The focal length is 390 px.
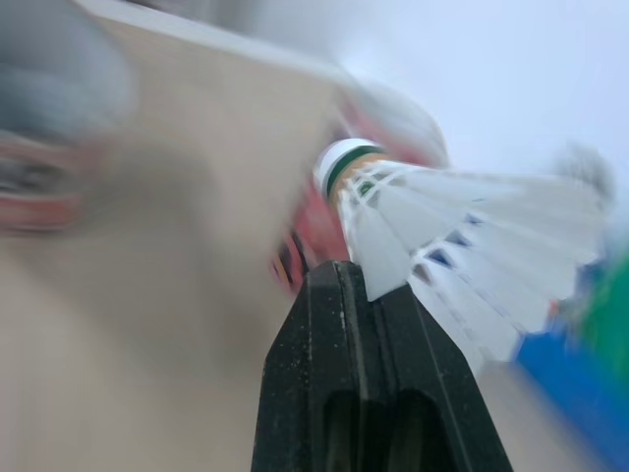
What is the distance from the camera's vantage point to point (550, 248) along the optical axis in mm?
119

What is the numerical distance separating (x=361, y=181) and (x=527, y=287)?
0.063 meters

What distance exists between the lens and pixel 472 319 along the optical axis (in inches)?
5.03

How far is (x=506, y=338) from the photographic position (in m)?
0.127

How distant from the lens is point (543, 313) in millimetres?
121

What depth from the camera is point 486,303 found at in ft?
0.418

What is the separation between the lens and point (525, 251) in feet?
0.393

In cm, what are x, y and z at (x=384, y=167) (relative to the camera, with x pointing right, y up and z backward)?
(1.9, 1.9, -11.0)

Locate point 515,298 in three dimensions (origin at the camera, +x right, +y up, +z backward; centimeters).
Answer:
(6.3, -2.0, -12.3)

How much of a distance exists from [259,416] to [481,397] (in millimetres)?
34

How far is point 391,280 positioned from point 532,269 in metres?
0.070

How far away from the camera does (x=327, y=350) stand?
6.1 cm

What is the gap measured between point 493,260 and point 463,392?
0.074m

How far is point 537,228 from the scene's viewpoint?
4.70 inches

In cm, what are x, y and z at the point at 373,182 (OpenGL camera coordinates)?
(1.5, 1.5, -10.7)

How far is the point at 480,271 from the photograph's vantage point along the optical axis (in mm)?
125
